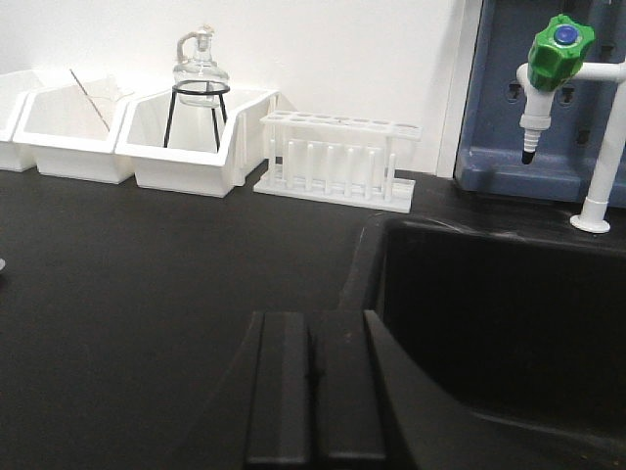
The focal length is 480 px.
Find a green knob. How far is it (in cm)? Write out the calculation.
Location: (558, 44)
Edges: (538, 89), (574, 21)
Size in pixels = sqrt((574 - 538)**2 + (89 - 21)**2) = 77 px
Physical size ~ 7.3 cm
Depth = focal length * physical size / size in pixels = 480 * 7.3 / 77 = 45.5 cm
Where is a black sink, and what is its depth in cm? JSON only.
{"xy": [509, 305], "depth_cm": 65.9}
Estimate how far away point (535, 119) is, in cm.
51.7
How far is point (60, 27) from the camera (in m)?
0.85
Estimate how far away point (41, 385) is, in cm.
31.5
